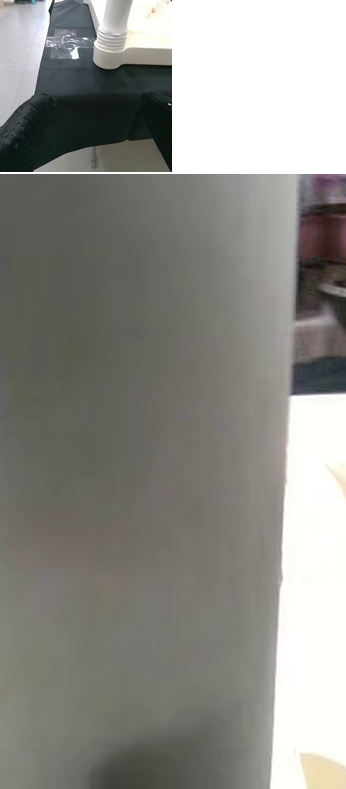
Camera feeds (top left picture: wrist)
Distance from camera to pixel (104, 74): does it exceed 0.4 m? no
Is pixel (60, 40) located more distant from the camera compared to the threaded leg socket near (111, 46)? yes
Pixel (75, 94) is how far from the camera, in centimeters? 22.3
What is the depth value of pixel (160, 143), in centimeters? 7.7
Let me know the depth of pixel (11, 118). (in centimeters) 6.7
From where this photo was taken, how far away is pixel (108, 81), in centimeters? 24.8
